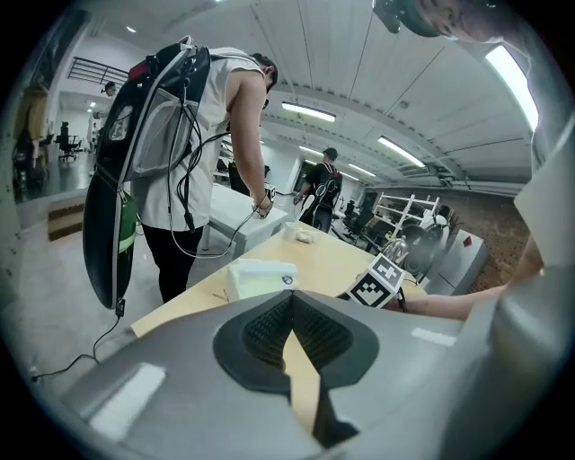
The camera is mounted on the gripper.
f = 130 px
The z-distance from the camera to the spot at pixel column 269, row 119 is 3.9 m.
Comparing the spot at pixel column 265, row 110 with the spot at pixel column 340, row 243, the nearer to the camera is the spot at pixel column 340, row 243.
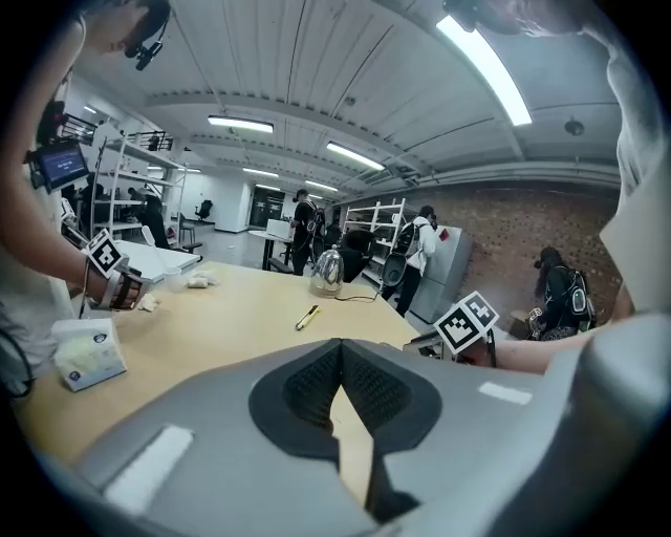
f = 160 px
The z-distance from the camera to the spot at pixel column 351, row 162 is 3.6 m.
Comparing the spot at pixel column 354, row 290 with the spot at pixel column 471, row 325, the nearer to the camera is the spot at pixel column 471, row 325.
